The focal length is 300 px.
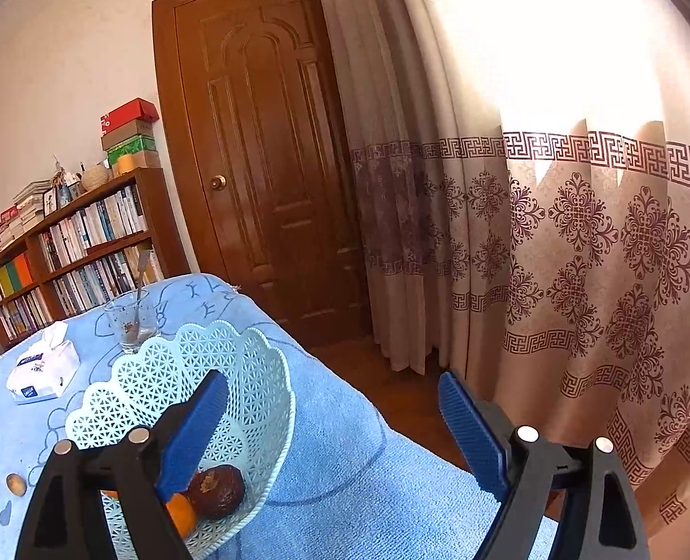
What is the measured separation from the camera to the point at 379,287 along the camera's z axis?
1.177 m

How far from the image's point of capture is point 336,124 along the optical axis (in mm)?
1230

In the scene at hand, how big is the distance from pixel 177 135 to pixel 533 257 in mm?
1411

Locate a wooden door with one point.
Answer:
(260, 170)

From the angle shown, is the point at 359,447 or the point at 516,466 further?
the point at 359,447

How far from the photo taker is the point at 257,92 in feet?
3.642

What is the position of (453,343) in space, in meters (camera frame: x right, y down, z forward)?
(0.330, 0.188, 0.850)

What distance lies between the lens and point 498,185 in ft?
2.075

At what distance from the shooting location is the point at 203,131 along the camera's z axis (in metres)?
1.120

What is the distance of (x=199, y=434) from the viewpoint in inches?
3.07

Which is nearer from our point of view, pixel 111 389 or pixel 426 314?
pixel 111 389

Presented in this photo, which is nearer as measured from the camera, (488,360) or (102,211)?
(488,360)

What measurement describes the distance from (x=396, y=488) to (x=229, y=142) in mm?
1374

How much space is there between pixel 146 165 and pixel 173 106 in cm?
32.4

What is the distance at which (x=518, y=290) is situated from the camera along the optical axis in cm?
51.8

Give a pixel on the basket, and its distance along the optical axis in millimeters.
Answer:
(246, 364), 223 millimeters

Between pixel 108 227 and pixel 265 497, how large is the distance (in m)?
1.389

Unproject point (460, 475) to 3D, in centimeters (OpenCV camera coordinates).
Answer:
(6.9, 11.3, 13.9)

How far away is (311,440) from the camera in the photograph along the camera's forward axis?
0.561 feet
